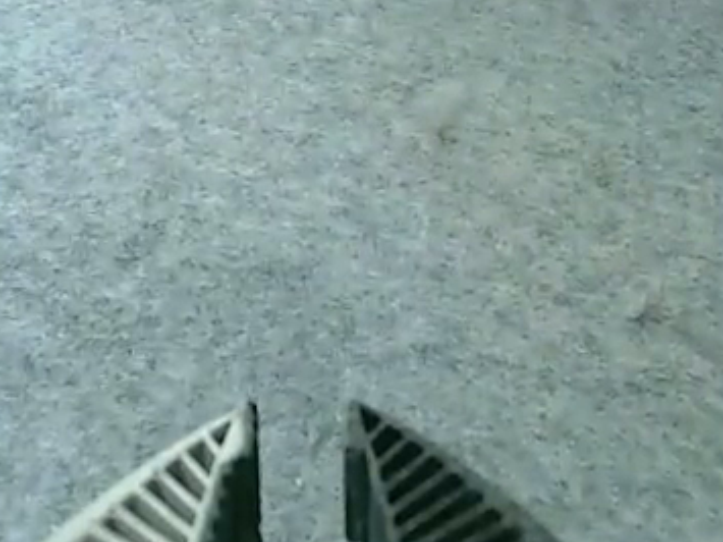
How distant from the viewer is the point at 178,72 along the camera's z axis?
0.313 m

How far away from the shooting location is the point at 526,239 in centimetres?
27.7

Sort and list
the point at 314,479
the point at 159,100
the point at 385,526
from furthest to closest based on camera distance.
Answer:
1. the point at 159,100
2. the point at 314,479
3. the point at 385,526

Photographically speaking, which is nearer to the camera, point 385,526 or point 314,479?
point 385,526

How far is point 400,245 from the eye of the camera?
0.893 feet

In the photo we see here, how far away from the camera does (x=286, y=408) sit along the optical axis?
0.770 feet

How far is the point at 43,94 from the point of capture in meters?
0.300

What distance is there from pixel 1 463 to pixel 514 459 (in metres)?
0.125

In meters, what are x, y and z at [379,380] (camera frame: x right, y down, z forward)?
(0.005, 0.029, 0.242)

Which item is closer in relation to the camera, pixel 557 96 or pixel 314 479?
pixel 314 479

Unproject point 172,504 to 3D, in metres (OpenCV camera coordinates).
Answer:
(-0.023, 0.028, 0.110)

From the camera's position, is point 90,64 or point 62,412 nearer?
point 62,412

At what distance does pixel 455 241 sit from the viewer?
275 mm

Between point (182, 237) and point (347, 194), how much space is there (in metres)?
0.052

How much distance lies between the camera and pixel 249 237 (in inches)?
10.60

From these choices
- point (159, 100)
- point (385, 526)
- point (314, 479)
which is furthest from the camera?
point (159, 100)

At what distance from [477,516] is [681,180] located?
220 mm

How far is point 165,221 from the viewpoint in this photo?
270 millimetres

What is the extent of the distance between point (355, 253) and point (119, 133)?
3.45 inches

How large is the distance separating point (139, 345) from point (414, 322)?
75mm

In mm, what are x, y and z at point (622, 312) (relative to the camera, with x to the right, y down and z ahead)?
(74, 12, 262)

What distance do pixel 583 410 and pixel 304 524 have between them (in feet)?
0.260

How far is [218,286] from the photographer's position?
0.844ft
